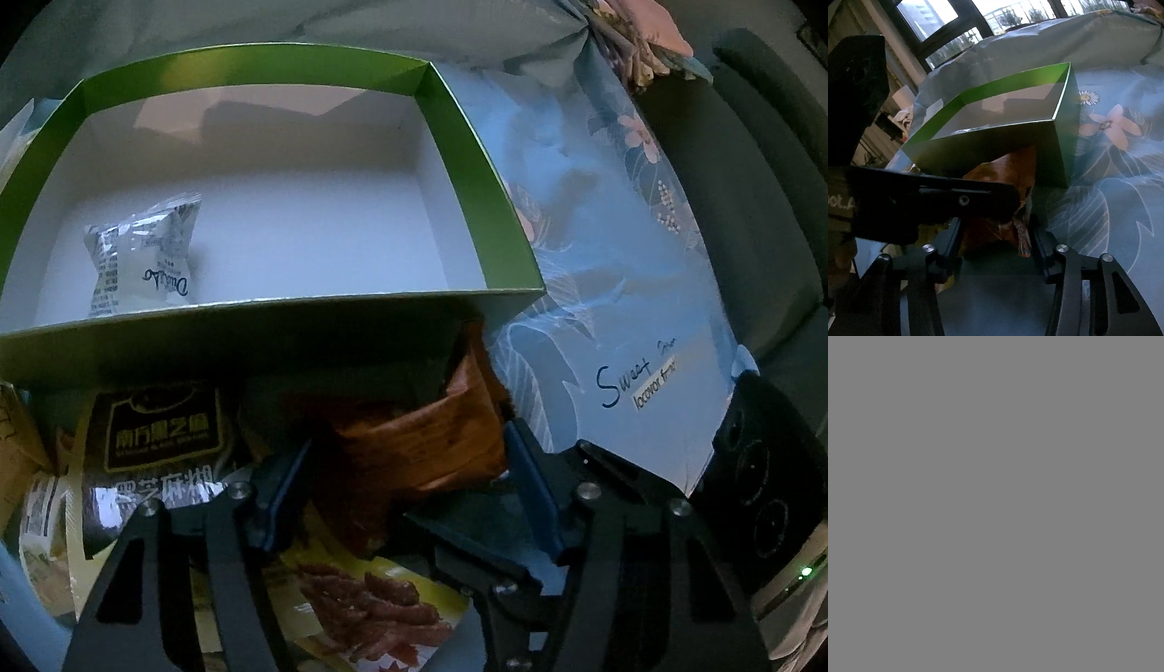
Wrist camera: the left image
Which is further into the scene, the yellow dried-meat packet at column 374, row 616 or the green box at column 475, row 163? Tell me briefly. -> I think the green box.
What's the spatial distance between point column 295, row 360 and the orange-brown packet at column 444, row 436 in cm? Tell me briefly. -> Around 6.7cm, point to point.
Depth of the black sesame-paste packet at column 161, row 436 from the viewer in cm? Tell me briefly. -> Close to 9.4cm.
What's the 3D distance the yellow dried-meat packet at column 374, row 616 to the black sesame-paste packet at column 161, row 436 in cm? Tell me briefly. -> Best guess: 10.9cm.
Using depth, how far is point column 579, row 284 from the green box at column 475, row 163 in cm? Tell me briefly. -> Roughly 13.9cm in a straight line.
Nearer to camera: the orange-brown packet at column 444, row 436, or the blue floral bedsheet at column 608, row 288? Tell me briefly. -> The closer one is the orange-brown packet.
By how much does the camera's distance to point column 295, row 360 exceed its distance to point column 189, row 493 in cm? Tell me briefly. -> 4.5cm farther.
